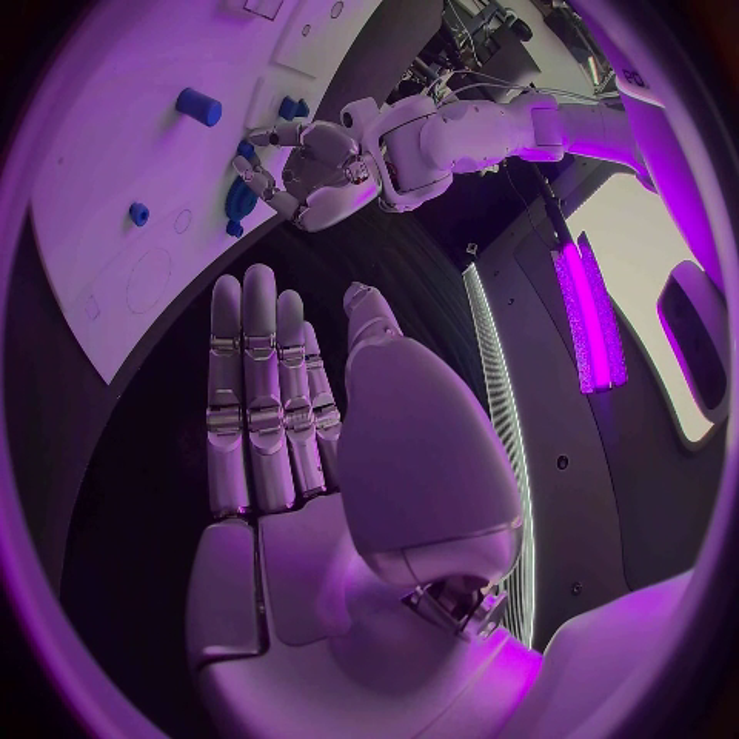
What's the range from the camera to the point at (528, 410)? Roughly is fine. Roughly 146 cm.
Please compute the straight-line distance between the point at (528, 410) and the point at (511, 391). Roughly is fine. Roughly 25 cm.
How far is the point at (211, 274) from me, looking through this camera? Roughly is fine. Roughly 28 cm.
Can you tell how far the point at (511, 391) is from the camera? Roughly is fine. Roughly 168 cm.
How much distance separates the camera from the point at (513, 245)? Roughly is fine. Roughly 226 cm.
